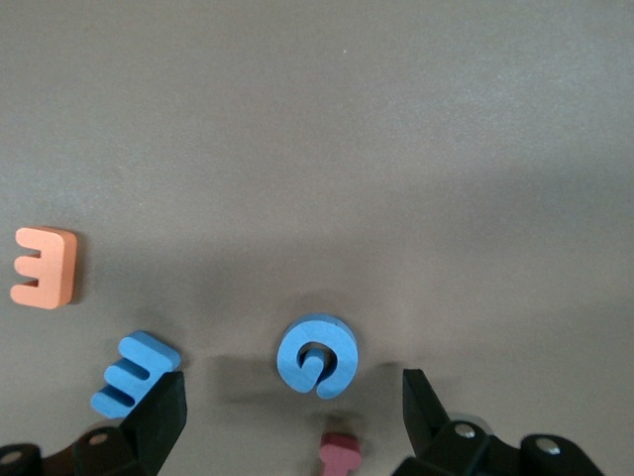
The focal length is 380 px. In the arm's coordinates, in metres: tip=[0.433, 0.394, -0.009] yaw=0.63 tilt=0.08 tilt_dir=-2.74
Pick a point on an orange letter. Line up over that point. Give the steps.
Orange letter: at (52, 267)
Where the gripper would land: (293, 379)
Error right in the picture ≈ -0.093 m
Error up in the picture ≈ 0.051 m
Picture right, in the arm's axes = (cos(yaw), sin(yaw)) = (cos(0.63), sin(0.63)) = (0.808, 0.589)
Picture up, in the arm's axes = (-sin(yaw), cos(yaw)) = (-0.589, 0.808)
Move = error right × picture right + error up × picture up = -0.093 × (0.808, 0.589) + 0.051 × (-0.589, 0.808) = (-0.105, -0.014) m
Target = tip + move = (0.433, 0.394) + (-0.105, -0.014) = (0.328, 0.380) m
Length of the move = √((-0.105)² + (-0.014)²) = 0.106 m
Lined up before moving (within 0.02 m)? 0.106 ≥ 0.02, so no
